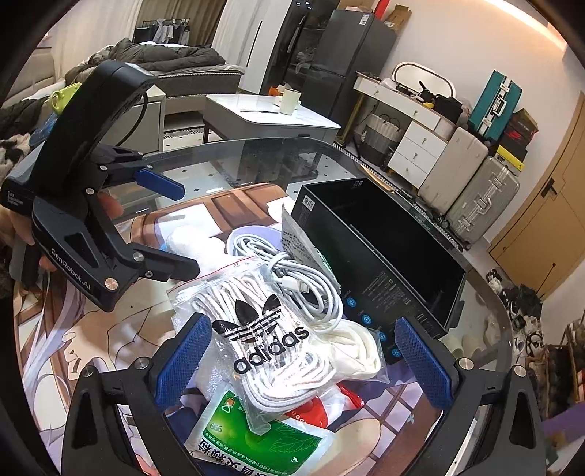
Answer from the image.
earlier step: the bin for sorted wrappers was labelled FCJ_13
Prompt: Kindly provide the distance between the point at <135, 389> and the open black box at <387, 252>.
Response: About 283 millimetres

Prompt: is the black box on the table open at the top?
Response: yes, its top is open and you can see inside.

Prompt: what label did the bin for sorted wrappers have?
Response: FCJ_13

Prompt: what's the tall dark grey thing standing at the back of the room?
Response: a fridge

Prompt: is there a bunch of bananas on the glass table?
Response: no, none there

